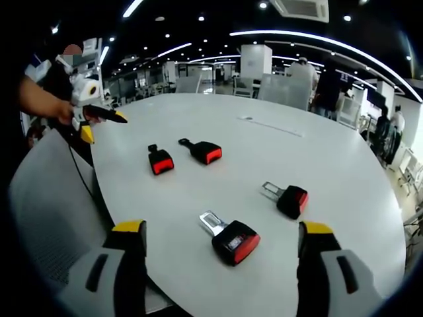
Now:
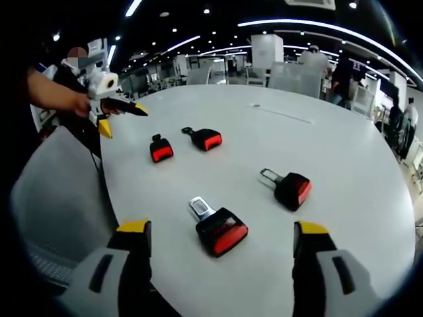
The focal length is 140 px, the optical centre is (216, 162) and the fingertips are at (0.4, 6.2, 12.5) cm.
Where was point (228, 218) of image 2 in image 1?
[242, 230]
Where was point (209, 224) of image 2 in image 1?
[225, 237]
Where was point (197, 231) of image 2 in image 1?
[215, 244]
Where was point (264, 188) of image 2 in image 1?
[267, 200]
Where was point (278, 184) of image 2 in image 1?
[280, 196]
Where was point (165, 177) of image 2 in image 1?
[168, 190]
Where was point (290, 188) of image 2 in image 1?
[292, 200]
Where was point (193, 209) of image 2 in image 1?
[205, 223]
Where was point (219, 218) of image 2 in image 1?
[234, 230]
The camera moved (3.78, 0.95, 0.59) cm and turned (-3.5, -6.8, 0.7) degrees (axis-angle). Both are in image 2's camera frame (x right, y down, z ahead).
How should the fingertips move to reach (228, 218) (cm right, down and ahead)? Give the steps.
Match in image 1: (242, 230)
Lens distortion: too large to triangulate
Estimated depth ≈ 14.9 cm
Right of the camera ≈ 1.4 cm
Down from the camera ≈ 6.4 cm
Offset = (right, down, depth) - fingertips = (1.4, 6.4, 14.9) - (0.4, 6.2, 12.5) = (1.0, 0.2, 2.4) cm
Would the fingertips close on that exact spot? no
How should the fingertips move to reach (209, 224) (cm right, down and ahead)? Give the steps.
Match in image 1: (225, 237)
Lens distortion: small
Without the rotation = (225, 237) rotated by (3.5, 6.8, -0.7) degrees = (242, 227)
Parallax in x = 242 - 209 = 33 px
Pixels from centre = 242 - 216 = 26 px
Depth = (focal length · move right - pixels from centre · move ahead) / parallax = (140 · 3.78 - 26 · 0.59) / 33 = (529.2 - 15.34) / 33 = 513.86 / 33 = 15.6 cm
Right of the camera ≈ -0.8 cm
Down from the camera ≈ 7.4 cm
Offset = (right, down, depth) - fingertips = (-0.8, 7.4, 15.6) - (0.4, 6.2, 12.5) = (-1.2, 1.2, 3.1) cm
Would the fingertips close on that exact spot? no
